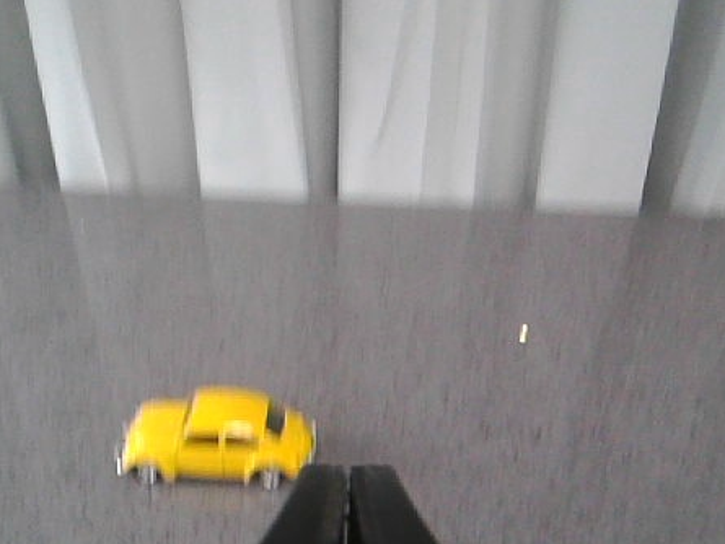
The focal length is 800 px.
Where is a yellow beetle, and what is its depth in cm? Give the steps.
Pixel: (230, 430)
Edge pixels: (126, 432), (315, 440)
Apparent size = √((315 - 126)² + (440 - 432)²) = 189 px
True size ≈ 10.7 cm
Depth = focal length · true size / apparent size = 800 · 10.7 / 189 = 45.3 cm
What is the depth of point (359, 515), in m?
0.108
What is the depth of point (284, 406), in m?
0.507
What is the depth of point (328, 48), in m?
0.675
